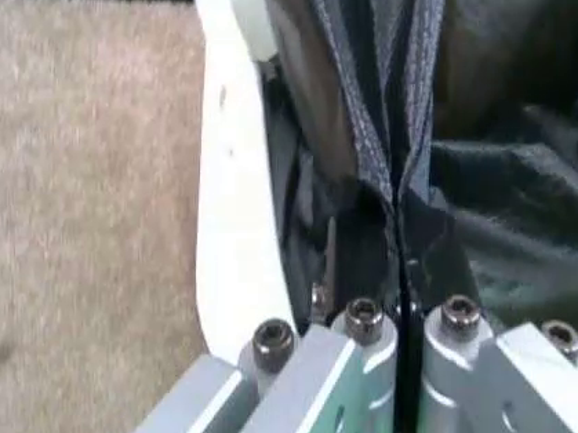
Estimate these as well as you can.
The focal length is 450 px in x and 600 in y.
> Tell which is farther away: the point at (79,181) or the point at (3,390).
the point at (79,181)
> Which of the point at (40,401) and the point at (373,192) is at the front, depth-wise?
the point at (373,192)
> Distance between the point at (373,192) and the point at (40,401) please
334 mm
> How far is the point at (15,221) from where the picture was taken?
404 mm
